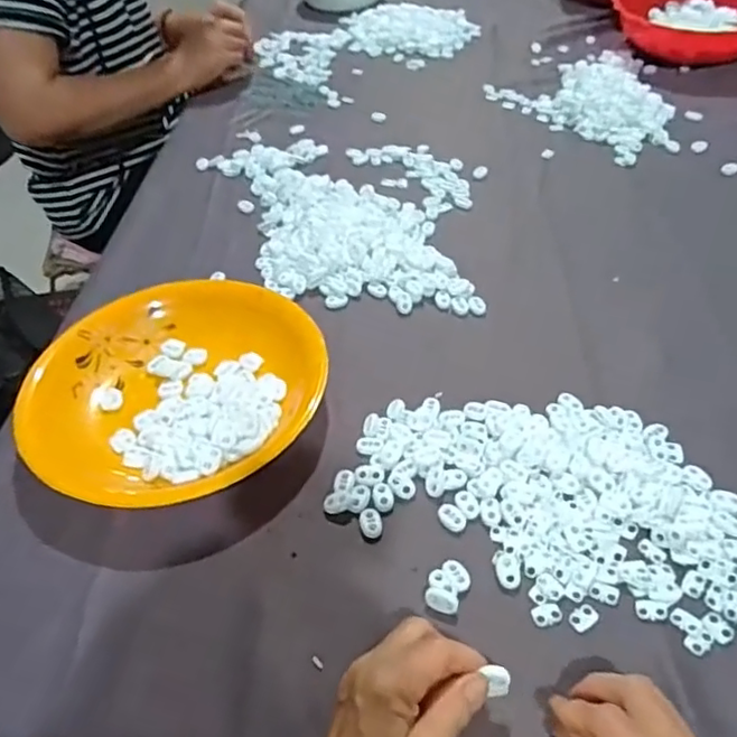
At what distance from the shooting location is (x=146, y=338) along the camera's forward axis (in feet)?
2.084

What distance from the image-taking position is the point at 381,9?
4.093ft

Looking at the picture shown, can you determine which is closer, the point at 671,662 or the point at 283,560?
the point at 671,662

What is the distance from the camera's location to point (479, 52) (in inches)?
43.38

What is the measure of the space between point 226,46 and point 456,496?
2.744 feet

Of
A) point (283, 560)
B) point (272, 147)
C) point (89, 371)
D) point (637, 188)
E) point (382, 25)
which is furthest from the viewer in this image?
point (382, 25)

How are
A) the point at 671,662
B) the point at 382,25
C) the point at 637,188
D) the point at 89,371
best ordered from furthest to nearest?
the point at 382,25, the point at 637,188, the point at 89,371, the point at 671,662

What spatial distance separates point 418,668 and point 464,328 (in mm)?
346

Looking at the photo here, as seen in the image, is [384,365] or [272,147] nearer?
[384,365]

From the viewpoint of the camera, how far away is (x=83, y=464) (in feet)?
1.734

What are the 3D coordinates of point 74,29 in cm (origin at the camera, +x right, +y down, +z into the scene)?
(-41.5, -47.8, 94.3)

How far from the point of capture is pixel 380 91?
1020 millimetres

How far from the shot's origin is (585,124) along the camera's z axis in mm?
892

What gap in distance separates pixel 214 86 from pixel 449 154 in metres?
0.446

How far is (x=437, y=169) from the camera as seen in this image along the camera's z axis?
2.745 ft

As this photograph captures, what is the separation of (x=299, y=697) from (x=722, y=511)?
31.1cm

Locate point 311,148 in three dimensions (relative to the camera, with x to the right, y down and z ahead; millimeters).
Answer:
(-76, -296, 897)

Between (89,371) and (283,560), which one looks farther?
(89,371)

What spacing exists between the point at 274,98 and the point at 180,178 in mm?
253

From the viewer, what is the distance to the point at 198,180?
2.812 feet

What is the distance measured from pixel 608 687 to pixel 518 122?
2.506 feet

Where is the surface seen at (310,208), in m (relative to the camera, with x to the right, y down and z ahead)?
(-0.066, -0.182, 0.761)

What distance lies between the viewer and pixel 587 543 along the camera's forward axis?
46.3 cm
